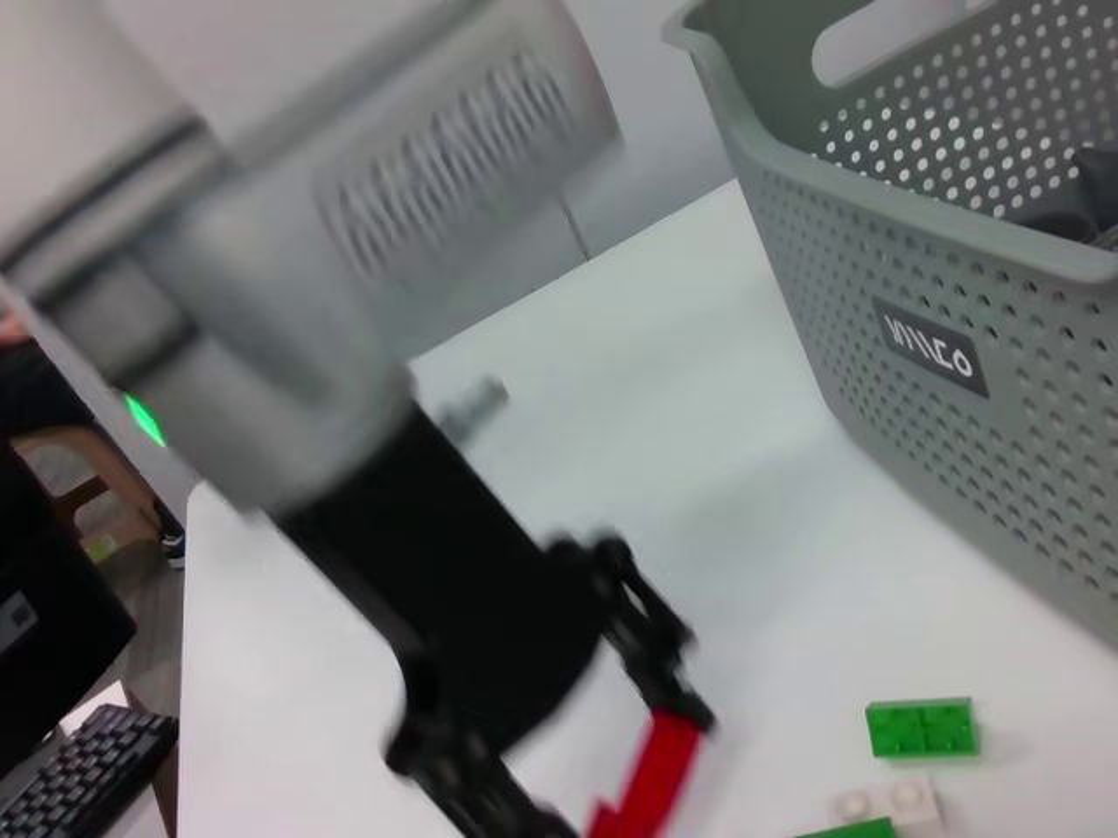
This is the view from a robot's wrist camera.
**Keeping the black label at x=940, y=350 where it is, which way must the keyboard at x=75, y=795 be moved to reach it, right or left?**
right

**What displacement of the green block at x=905, y=728, in camera-frame left/right, up/down and forward/back, would make it coincide with the black label at x=940, y=350? Measure in mm. Roughly is fine. Count right and down and forward as positive.**
(+8, -120, -11)

**Quick one: is the black label farther from the lens than the keyboard at x=75, y=795, or closer?**
closer

